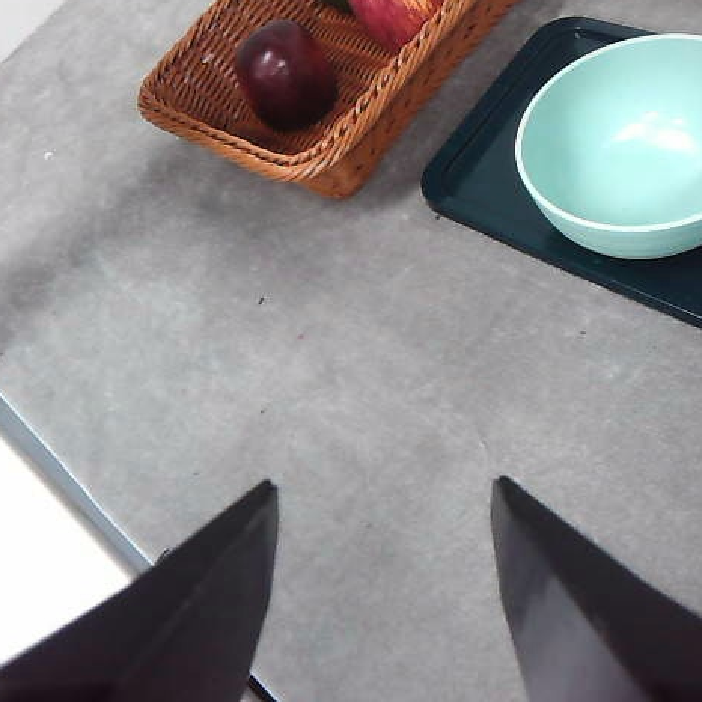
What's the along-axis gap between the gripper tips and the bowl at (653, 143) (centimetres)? Approx. 28.0 centimetres
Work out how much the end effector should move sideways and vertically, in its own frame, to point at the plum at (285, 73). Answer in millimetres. 62 millimetres left, 73 millimetres up
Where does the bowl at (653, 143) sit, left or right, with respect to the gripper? Right
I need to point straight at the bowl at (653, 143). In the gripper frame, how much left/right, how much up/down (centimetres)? 14.8 centimetres right, 3.7 centimetres up
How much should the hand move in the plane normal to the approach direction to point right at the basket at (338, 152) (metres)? 0.024 metres left, 0.032 metres up
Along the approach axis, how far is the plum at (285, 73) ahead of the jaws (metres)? Approx. 0.370 metres
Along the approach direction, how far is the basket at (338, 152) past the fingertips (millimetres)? Approx. 287 millimetres
